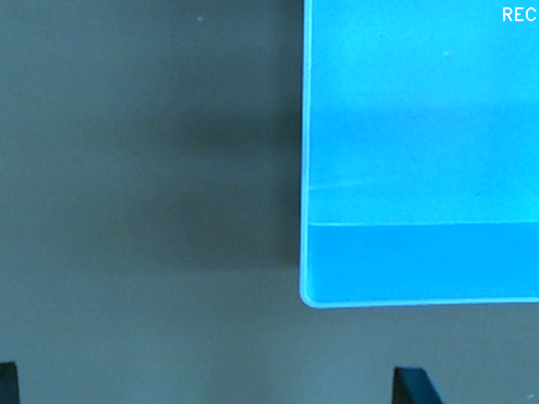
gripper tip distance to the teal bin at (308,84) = 10.2 inches.
